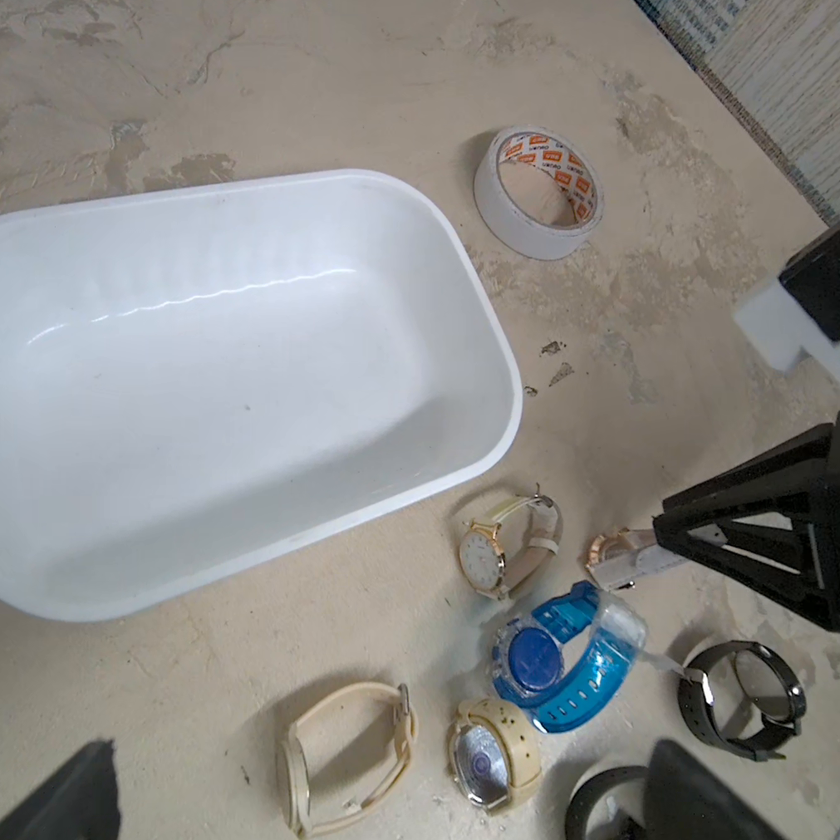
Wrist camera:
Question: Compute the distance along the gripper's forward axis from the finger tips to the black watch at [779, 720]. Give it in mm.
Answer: Approx. 148 mm

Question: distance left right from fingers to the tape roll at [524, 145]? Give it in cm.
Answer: Right by 10.2 cm

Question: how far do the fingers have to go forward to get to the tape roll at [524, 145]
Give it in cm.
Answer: Approx. 39.0 cm

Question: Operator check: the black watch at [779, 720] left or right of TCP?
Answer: Right

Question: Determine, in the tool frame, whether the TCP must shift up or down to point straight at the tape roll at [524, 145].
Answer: Up

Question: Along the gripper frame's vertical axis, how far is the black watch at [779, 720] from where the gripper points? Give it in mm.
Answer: Down by 177 mm

